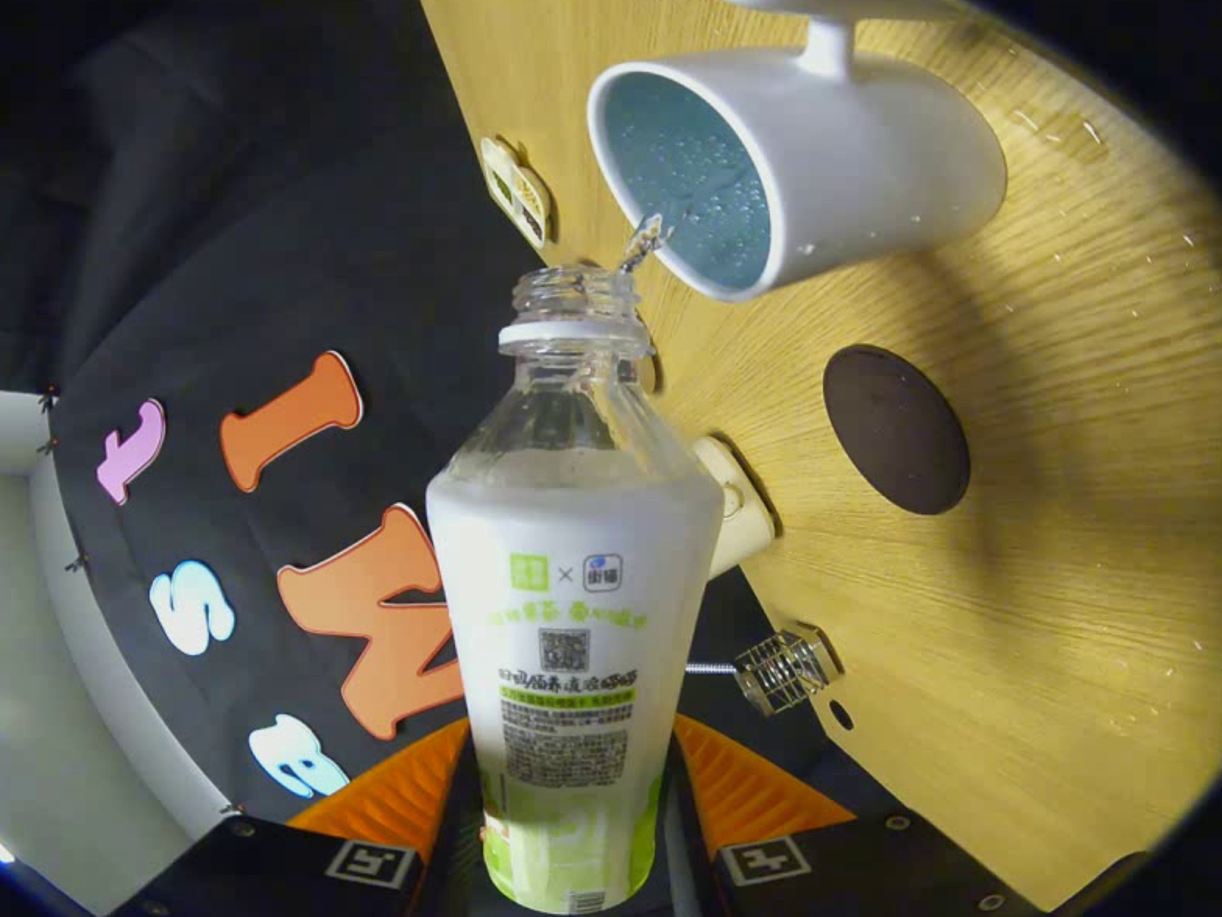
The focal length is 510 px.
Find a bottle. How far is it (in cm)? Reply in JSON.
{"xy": [577, 501], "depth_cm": 8.0}
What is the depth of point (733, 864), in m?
0.063
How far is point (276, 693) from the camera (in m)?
0.756
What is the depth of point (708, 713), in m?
0.724
